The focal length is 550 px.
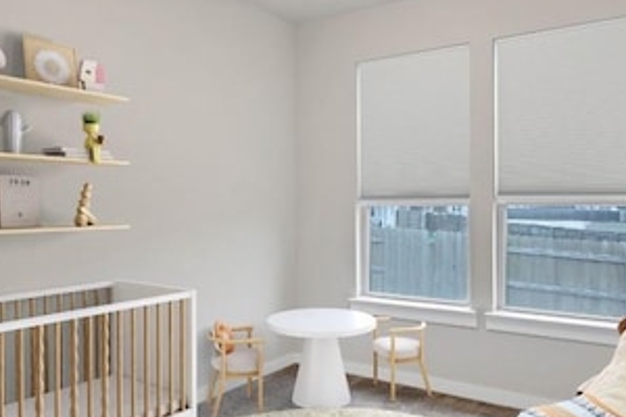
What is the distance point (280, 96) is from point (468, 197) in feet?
5.17

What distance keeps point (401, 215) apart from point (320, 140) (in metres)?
0.85

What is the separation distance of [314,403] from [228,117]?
1.91 metres

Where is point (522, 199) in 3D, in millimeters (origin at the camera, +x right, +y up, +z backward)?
(1292, 59, -3366)

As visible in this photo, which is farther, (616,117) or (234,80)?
(234,80)

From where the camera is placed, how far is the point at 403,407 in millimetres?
3302

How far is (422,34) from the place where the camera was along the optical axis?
3.70 m

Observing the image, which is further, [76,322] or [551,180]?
[551,180]

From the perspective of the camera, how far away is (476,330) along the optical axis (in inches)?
138

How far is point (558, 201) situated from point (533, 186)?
0.17 metres

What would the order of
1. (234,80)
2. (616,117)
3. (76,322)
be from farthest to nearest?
(234,80) > (616,117) > (76,322)

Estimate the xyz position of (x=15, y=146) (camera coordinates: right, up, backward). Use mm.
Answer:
(-1269, 264, -2365)

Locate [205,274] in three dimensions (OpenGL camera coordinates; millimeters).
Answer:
(-685, -419, -3525)

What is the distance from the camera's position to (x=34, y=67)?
253 cm

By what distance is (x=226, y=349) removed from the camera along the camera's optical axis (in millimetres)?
3282

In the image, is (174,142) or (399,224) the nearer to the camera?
(174,142)

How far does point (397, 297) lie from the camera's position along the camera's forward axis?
3.94 m

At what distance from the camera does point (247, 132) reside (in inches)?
151

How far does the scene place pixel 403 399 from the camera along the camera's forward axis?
11.3 ft

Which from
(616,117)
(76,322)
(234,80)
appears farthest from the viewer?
(234,80)

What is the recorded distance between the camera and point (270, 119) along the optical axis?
159 inches

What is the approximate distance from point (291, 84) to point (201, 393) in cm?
232

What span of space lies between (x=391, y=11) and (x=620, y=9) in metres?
1.43
